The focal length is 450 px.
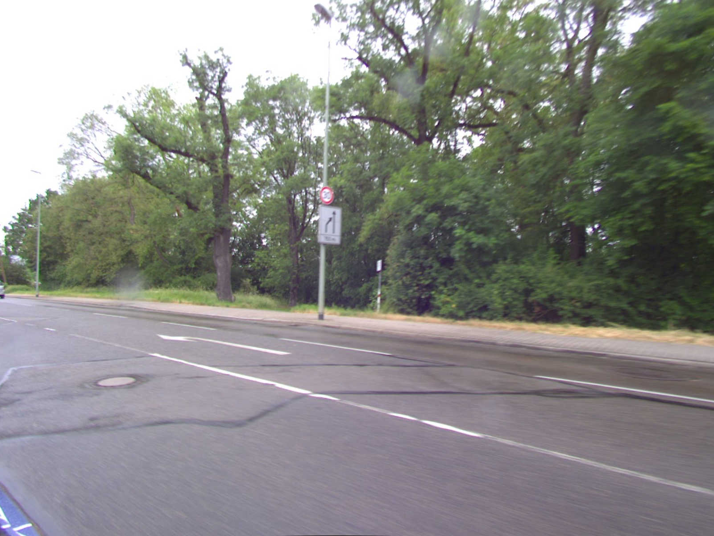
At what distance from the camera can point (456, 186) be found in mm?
15707

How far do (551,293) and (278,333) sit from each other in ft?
27.3

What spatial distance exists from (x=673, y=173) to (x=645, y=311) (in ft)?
16.1

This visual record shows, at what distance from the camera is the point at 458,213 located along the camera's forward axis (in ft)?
51.4

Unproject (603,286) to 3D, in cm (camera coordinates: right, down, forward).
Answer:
(732, 52, 1356)

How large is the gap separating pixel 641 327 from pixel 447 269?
6168 mm

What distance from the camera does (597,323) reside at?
45.9ft

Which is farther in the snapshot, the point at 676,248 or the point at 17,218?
the point at 17,218

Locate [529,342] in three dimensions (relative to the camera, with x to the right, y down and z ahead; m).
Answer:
(3.89, 1.64, 10.23)

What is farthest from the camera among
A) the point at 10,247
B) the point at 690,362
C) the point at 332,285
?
the point at 10,247

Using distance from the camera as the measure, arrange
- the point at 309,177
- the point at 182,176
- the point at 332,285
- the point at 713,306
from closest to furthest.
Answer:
the point at 713,306 < the point at 182,176 < the point at 309,177 < the point at 332,285

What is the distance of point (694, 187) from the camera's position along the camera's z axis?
1085 centimetres

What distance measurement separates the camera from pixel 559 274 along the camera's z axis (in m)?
13.7

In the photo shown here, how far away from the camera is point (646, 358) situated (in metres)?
8.76

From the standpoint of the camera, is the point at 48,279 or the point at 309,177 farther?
the point at 48,279

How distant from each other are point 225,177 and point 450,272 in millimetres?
16546

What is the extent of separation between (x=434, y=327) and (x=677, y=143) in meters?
7.54

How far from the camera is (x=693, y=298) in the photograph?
1313 centimetres

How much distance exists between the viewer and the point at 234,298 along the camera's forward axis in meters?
28.5

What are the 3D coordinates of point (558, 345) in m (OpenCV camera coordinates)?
(4.40, 1.64, 9.90)

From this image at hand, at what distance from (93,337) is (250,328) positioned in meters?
4.12

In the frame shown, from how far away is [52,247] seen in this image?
53822 mm

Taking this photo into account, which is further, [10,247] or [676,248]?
[10,247]
